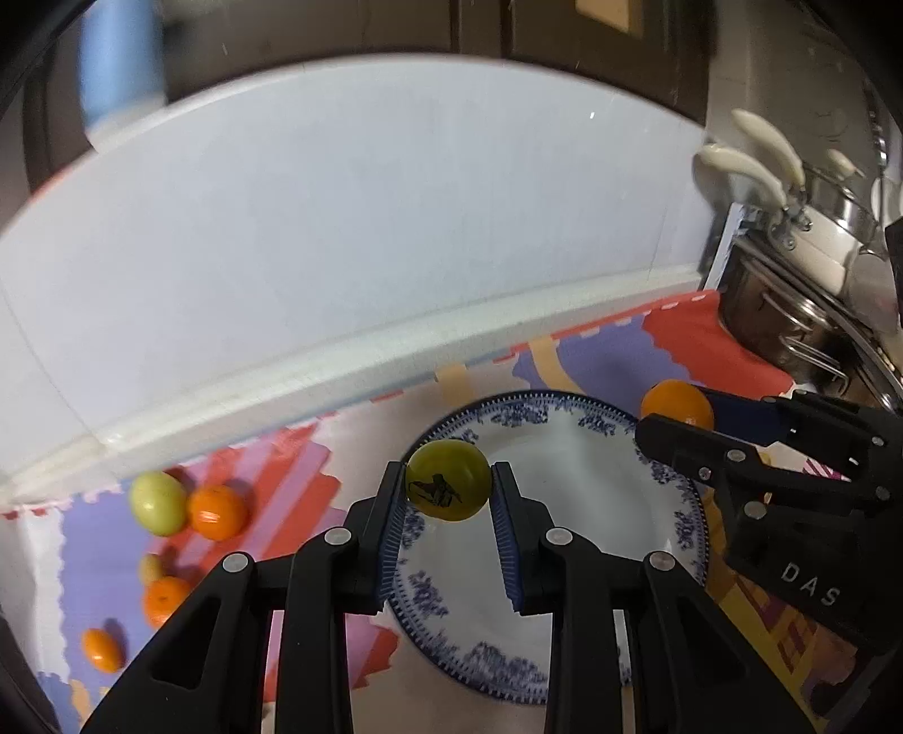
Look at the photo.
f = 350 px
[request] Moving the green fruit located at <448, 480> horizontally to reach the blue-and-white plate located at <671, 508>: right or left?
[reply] right
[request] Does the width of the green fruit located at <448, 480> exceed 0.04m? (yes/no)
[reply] no
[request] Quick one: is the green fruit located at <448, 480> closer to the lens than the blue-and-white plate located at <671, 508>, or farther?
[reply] closer
